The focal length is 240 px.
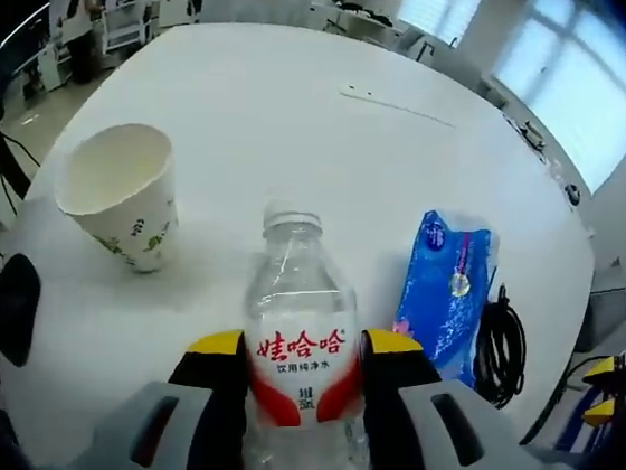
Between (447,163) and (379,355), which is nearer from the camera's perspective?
(379,355)

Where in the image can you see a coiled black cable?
[498,345]

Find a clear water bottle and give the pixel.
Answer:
(301, 341)

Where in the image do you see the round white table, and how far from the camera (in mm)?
(309, 107), 281 mm

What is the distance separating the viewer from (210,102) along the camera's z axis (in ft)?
0.801

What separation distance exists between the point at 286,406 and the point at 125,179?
0.492ft

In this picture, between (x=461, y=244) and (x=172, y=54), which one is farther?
(x=172, y=54)

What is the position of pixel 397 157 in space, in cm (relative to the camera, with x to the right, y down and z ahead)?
(10.6, -9.7, 27.2)

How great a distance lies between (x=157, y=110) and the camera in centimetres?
21.8

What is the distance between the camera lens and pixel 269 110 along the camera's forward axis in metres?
0.258

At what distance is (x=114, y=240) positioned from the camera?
0.291ft

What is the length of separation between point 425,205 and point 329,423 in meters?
0.230

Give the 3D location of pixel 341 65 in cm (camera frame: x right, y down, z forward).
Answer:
(6.6, -37.4, 42.3)

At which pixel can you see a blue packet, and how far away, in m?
(446, 289), 0.150 m

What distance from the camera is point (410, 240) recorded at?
0.207 m

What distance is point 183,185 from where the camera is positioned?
0.578 feet

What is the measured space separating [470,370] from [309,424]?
4.43 inches

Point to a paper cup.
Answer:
[120, 195]

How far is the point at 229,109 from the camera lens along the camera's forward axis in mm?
243

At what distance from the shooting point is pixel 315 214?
7.65 inches

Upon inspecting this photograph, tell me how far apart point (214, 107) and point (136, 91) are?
0.160m

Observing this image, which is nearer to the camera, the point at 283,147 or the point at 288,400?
the point at 288,400
